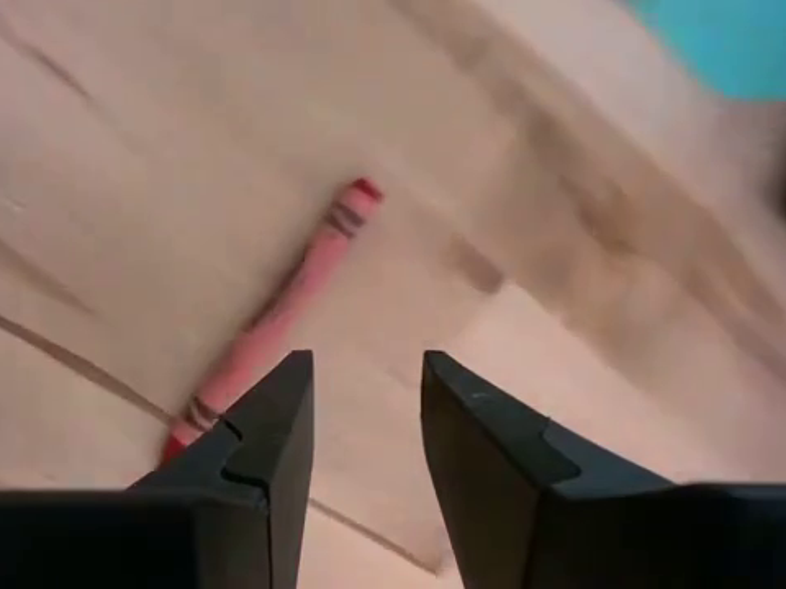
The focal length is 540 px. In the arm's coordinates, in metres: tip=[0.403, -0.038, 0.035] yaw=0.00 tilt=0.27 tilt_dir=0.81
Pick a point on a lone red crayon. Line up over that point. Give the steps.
Lone red crayon: pixel (285, 308)
Going straight down, the gripper lands at: (337, 336)
Error right in the picture: about -0.014 m
Error up in the picture: about 0.009 m
Picture right, in the arm's axes = (cos(yaw), sin(yaw)) = (cos(0.00), sin(0.00)) = (1.000, 0.000)
Picture up, in the arm's axes = (-sin(yaw), cos(yaw)) = (0.000, 1.000)
Move = error right * picture right + error up * picture up = -0.014 * (1.000, 0.000) + 0.009 * (0.000, 1.000) = (-0.014, 0.009) m
Target = tip + move = (0.403, -0.038) + (-0.014, 0.009) = (0.389, -0.029) m
Distance to move = sqrt((-0.014)^2 + 0.009^2) = 0.017 m
Lined up already (within 0.02 m)? 0.017 < 0.02, so yes
